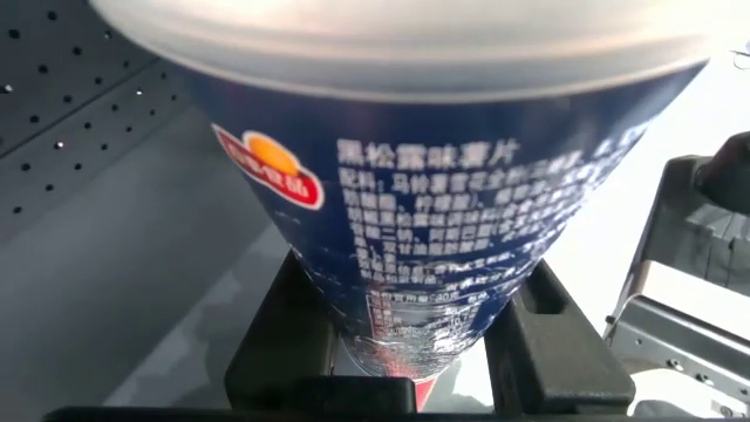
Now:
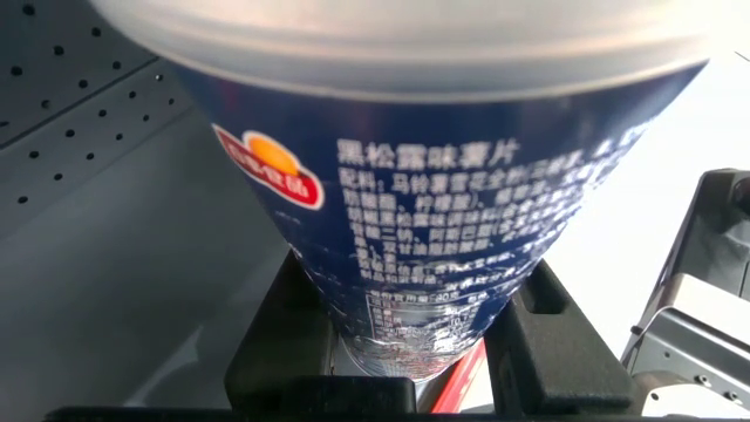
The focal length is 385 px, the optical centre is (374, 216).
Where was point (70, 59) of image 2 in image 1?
[56, 76]
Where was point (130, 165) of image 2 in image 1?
[116, 174]
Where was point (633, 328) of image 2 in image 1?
[607, 318]
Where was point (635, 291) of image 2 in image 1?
[610, 281]
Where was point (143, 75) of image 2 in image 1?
[125, 88]
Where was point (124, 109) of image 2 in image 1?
[109, 121]
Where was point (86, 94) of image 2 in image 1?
[71, 108]
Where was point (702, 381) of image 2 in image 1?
[674, 365]
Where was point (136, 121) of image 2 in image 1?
[120, 132]
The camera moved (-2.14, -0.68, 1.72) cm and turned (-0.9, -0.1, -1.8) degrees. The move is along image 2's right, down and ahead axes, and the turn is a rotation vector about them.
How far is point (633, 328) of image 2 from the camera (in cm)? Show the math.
Match in image 1: (607, 318)
Lens distortion: small
Corrected for the turn = (607, 318) rotated by (0.9, 0.1, 1.8) degrees = (604, 319)
Shift in x = 604 − 633 = -29 px
Pixels from centre = 604 − 374 = 230 px
Depth = (focal length × move right − pixels from centre × move ahead) / shift = (385 × (-2.14) − 230 × 1.72) / (-29) = (-823.9 − 395.6) / (-29) = -1219.5 / (-29) = 42.1 cm
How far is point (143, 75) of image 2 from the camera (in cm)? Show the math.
Match in image 1: (125, 88)
Lens distortion: small
Corrected for the turn = (125, 88) rotated by (0.9, 0.1, 1.8) degrees = (129, 74)
Shift in x = 129 − 143 = -14 px
Pixels from centre = 129 − 374 = -245 px
Depth = (focal length × move right − pixels from centre × move ahead) / shift = (385 × (-2.14) − (-245) × 1.72) / (-14) = (-823.9 − (-421.4)) / (-14) = -402.5 / (-14) = 28.8 cm
